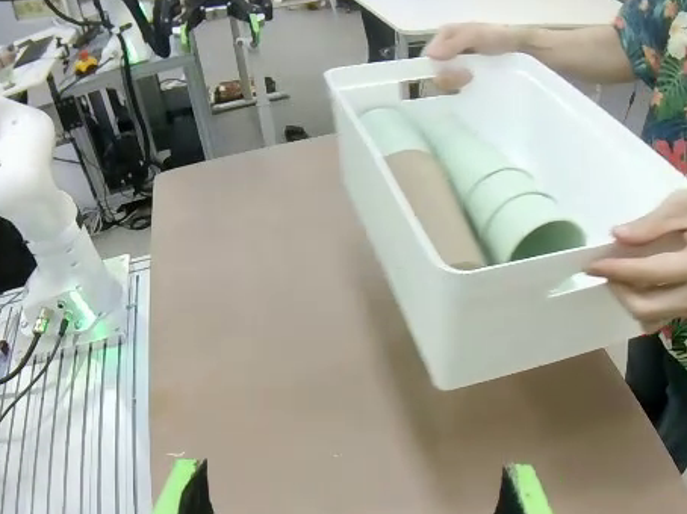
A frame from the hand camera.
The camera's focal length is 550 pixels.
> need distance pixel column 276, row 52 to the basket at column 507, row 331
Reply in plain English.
Best guess: 4.15 m.
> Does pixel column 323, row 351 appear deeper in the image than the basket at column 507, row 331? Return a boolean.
True
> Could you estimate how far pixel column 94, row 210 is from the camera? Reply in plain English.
Estimated at 2.51 m.
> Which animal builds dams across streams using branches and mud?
Beavers build dams across streams using branches and mud.
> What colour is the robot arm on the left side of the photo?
The robot arm on the left is white.
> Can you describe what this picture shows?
A person in a floral shirt holds a tub containing some cups over a table in a cluttered workspace with robotic equipment.
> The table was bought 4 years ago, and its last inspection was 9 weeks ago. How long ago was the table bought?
4 years ago
